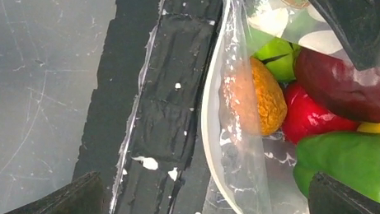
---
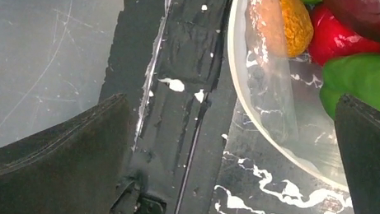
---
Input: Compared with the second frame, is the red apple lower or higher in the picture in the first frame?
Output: Lower
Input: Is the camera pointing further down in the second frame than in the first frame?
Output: Yes
